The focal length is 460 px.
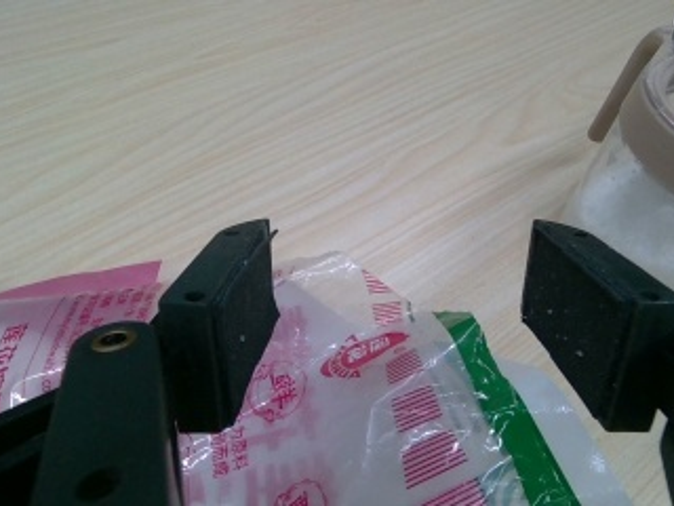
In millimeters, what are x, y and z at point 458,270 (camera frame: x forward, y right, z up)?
(217, 59, -9)

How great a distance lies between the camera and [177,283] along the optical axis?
80 mm

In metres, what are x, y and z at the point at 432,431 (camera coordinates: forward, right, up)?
(0.116, 0.025, -0.046)

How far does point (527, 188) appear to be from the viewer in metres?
0.248

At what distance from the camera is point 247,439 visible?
139 mm

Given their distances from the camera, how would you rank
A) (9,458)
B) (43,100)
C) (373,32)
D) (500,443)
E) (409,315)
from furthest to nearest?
1. (373,32)
2. (43,100)
3. (409,315)
4. (500,443)
5. (9,458)

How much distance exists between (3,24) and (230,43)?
17.3cm

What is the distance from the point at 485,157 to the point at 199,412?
23.1cm

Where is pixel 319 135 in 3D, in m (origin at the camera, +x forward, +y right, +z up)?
(0.277, -0.010, 0.070)

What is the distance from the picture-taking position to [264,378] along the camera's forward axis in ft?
0.492

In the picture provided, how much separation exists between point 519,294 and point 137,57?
29.9 cm

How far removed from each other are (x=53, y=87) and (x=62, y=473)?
0.328 metres

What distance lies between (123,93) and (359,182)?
171 millimetres

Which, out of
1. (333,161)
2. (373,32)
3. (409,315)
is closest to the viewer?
(409,315)

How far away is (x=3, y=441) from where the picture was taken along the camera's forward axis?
0.221 ft

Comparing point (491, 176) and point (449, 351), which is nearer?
point (449, 351)

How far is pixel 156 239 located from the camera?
0.233 m

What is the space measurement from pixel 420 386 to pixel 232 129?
212 millimetres

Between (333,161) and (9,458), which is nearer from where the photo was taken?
(9,458)

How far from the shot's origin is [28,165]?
267 mm

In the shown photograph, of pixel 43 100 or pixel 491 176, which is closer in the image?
pixel 491 176

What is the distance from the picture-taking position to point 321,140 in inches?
10.81

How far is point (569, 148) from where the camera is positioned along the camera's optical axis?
0.876 ft
